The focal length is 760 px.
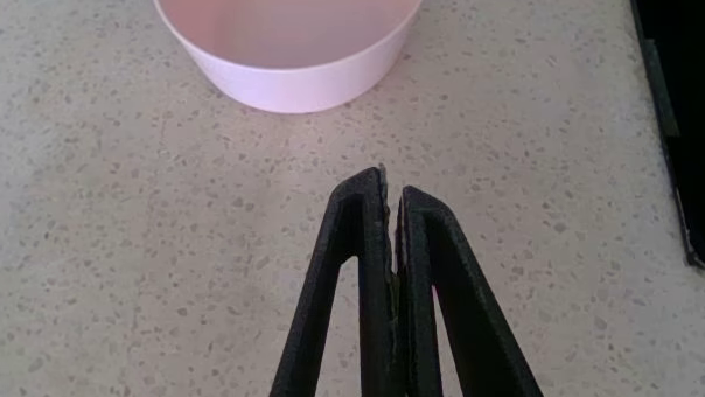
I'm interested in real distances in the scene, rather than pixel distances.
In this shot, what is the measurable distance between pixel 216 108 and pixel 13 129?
3.85 inches

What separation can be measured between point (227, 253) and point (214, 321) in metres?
0.030

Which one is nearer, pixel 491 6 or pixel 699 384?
pixel 699 384

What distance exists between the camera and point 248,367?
29.2cm

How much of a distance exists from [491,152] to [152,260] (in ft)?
0.507

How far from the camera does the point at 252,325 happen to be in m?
0.301

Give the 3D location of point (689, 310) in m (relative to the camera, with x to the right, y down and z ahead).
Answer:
(0.130, 0.044, 0.300)

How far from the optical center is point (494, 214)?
1.059 feet

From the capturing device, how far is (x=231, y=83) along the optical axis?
32.5 centimetres

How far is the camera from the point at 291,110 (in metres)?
0.344

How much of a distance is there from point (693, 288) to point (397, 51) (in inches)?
6.28

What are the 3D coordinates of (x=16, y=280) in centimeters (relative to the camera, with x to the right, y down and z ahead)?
(-14.3, 3.5, 31.4)

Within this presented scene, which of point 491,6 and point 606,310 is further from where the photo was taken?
point 491,6

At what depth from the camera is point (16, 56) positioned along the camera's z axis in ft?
1.240

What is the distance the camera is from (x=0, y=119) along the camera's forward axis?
1.174 ft

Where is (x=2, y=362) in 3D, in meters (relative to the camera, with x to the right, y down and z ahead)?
(-0.141, 0.066, 0.296)

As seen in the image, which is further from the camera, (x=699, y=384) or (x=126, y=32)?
(x=126, y=32)

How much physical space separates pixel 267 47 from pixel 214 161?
2.56 inches

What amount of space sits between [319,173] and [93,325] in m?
0.115

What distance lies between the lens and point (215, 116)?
354 millimetres

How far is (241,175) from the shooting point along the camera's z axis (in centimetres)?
33.7
